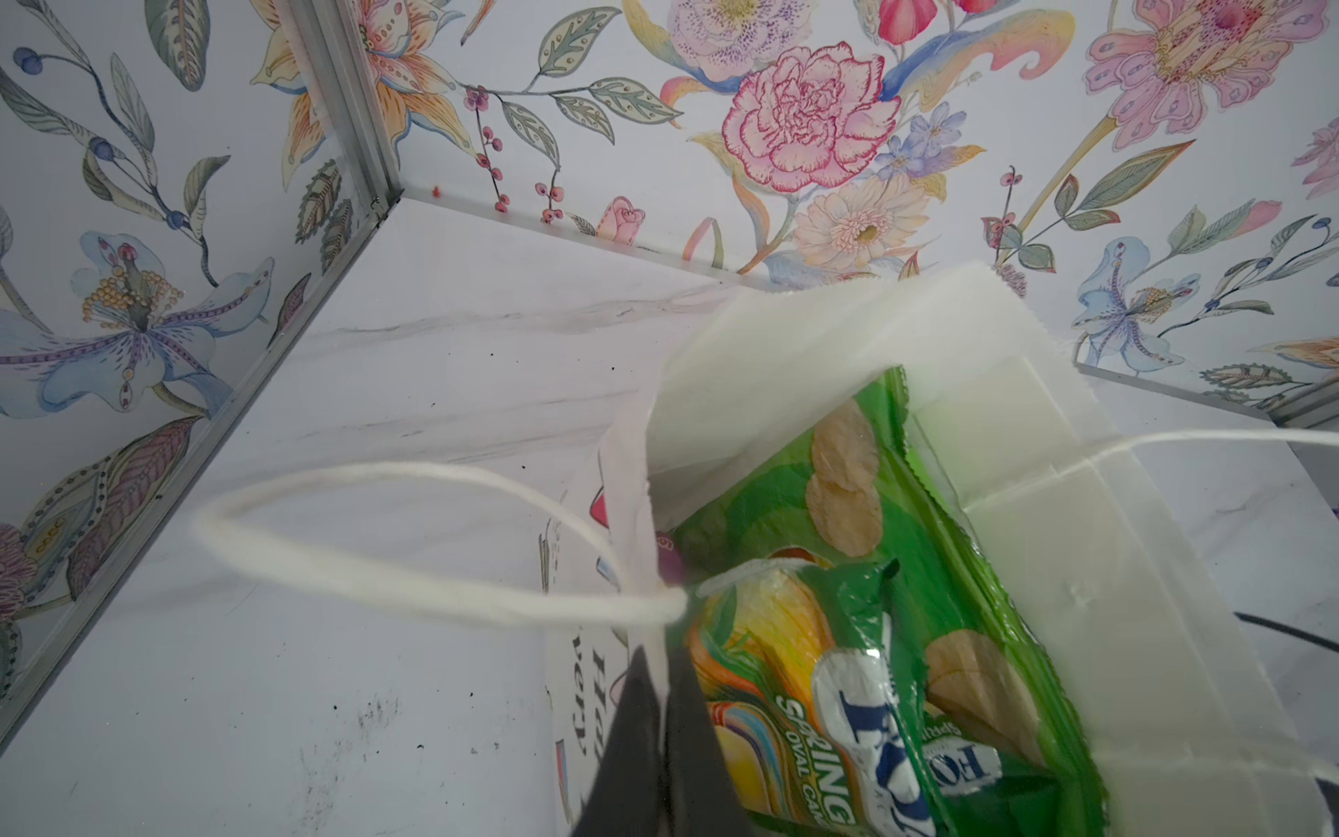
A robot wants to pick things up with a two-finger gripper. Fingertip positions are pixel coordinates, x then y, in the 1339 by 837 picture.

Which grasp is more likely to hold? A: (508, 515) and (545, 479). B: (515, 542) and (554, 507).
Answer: A

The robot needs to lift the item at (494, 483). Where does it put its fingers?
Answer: [[479, 506], [501, 462]]

